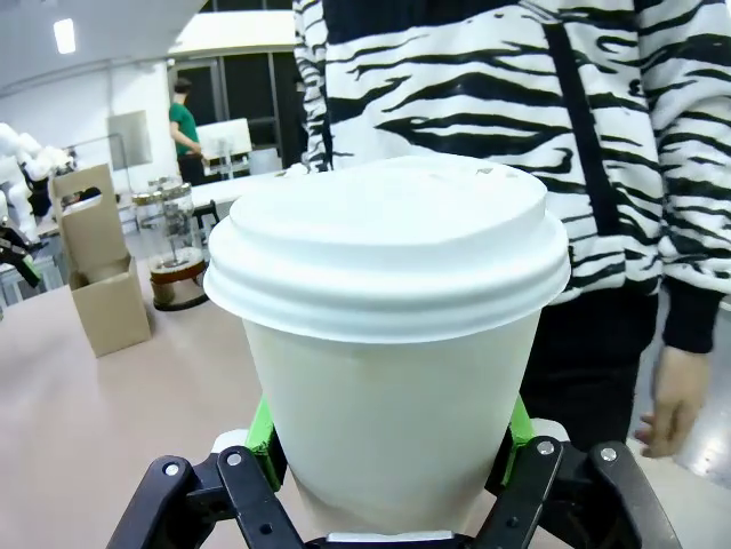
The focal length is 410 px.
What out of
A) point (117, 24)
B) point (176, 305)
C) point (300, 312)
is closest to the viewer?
point (300, 312)

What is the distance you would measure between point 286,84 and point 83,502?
6.769m

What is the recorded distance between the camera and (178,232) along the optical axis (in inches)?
20.40

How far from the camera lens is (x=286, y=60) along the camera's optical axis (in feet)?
19.415

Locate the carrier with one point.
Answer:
[104,276]

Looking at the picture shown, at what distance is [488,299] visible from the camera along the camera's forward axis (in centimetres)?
6.5

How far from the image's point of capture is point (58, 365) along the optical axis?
0.421 m

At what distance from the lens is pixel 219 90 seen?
5.651 metres

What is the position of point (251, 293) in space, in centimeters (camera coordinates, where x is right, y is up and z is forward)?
(-2.0, -0.2, 7.1)

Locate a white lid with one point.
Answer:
(388, 245)

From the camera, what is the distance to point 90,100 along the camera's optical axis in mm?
4590

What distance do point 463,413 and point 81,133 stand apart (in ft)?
21.181

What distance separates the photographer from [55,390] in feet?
1.214

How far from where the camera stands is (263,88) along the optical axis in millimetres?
5981

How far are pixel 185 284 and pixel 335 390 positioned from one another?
515 mm

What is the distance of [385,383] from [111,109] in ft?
21.339

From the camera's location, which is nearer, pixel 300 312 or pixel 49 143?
pixel 300 312

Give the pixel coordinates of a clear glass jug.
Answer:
(173, 245)

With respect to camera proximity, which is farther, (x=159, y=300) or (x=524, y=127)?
(x=159, y=300)

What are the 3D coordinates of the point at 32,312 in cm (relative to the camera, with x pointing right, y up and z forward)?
(-62.1, -5.4, 59.8)
